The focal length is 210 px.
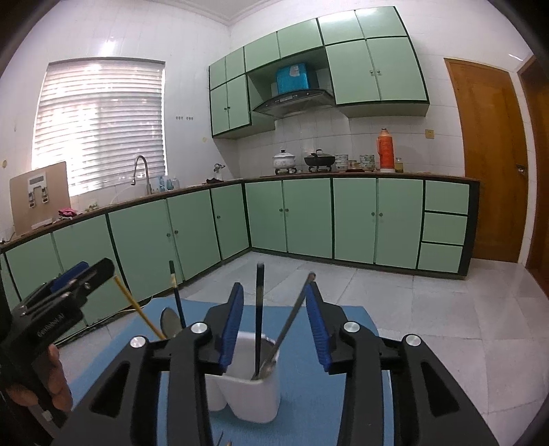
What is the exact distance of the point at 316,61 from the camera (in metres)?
1.575

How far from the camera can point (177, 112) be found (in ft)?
6.195

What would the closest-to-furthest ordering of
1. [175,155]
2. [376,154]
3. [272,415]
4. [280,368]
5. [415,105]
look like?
[272,415] < [280,368] < [415,105] < [376,154] < [175,155]

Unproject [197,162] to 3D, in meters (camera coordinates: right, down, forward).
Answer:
(-0.880, -0.818, 2.219)

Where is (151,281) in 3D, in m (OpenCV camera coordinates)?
(-0.926, 0.356, 1.366)

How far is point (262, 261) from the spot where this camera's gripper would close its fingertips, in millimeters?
1933

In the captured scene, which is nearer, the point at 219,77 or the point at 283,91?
the point at 283,91

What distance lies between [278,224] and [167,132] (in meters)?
1.537

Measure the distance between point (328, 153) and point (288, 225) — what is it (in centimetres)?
89.5

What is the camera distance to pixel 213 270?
1930 millimetres

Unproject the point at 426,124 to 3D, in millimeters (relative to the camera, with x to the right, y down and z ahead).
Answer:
(1420, -1029, 1390)

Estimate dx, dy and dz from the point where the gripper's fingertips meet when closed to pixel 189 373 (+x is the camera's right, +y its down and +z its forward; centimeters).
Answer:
(-2.9, 1.0, -7.5)

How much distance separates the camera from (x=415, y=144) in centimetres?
152.6

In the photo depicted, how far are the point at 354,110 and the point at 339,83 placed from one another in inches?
11.28

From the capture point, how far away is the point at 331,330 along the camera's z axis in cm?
8.1

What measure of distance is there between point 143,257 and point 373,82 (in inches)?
86.42

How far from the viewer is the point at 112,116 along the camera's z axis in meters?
1.294

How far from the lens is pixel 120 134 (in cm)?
142.0

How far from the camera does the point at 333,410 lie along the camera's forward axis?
0.705 ft

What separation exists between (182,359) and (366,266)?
1.779m

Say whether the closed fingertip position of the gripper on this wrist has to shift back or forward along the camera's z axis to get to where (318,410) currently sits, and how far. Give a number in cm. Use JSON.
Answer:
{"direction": "forward", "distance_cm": 9.0}

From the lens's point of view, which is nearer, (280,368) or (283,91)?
(280,368)

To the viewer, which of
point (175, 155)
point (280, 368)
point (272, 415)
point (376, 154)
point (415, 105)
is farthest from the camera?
point (175, 155)

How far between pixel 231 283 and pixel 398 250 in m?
1.352

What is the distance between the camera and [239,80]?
1867 mm

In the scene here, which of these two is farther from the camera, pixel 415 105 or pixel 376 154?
pixel 376 154

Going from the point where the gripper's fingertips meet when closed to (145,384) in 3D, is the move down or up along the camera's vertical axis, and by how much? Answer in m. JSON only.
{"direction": "down", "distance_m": 0.017}
